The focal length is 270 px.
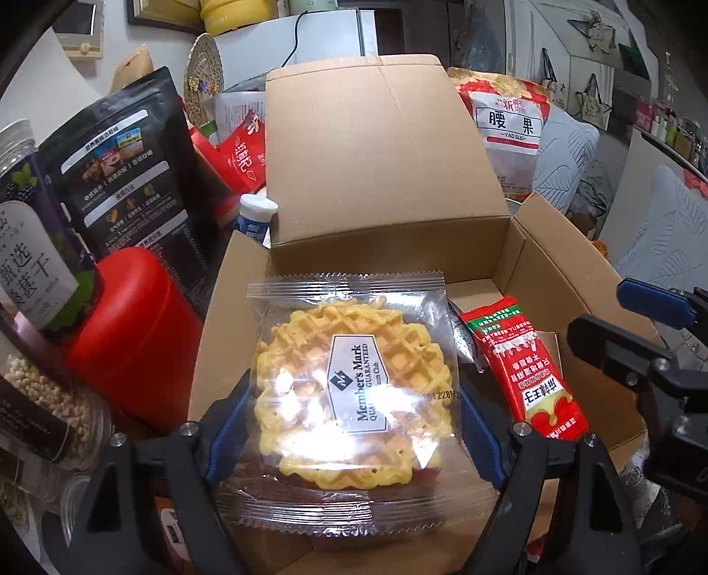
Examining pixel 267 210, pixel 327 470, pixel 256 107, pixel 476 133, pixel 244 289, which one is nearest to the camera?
pixel 327 470

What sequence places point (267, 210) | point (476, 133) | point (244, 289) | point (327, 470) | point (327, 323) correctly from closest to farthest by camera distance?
point (327, 470) → point (327, 323) → point (244, 289) → point (267, 210) → point (476, 133)

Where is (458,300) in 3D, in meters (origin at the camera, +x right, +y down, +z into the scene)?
(0.111, 0.001, 0.273)

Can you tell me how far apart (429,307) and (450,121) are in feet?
0.772

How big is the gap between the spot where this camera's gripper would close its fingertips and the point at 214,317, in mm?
81

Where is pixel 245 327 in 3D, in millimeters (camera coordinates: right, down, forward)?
(-64, 17, 154)

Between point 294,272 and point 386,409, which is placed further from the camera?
point 294,272

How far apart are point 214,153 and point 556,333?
342 mm

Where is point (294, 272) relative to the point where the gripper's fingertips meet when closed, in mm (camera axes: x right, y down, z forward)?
(-53, -59, 111)

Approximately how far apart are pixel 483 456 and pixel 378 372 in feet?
0.159

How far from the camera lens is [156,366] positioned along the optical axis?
0.127 metres

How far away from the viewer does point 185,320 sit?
15.6 centimetres

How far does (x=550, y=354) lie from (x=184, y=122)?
1.174 ft

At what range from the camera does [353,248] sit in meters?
0.236

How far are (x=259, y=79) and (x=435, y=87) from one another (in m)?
0.280

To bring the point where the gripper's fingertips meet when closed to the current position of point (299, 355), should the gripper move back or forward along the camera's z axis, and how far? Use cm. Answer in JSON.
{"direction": "back", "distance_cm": 3.3}

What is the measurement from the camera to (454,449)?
0.084m

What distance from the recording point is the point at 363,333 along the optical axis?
4.16 inches

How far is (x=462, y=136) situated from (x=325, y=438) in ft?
0.969

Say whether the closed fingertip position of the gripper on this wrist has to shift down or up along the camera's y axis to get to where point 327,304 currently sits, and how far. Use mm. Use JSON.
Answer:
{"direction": "up", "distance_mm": 33}

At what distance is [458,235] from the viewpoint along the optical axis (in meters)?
0.240

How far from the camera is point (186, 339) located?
0.153m

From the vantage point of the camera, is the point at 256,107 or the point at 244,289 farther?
the point at 256,107

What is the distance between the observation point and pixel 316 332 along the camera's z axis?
10.4cm

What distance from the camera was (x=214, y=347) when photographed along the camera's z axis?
0.128 metres

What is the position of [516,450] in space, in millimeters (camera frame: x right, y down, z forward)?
(49, 45, 61)

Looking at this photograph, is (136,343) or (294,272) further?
(294,272)
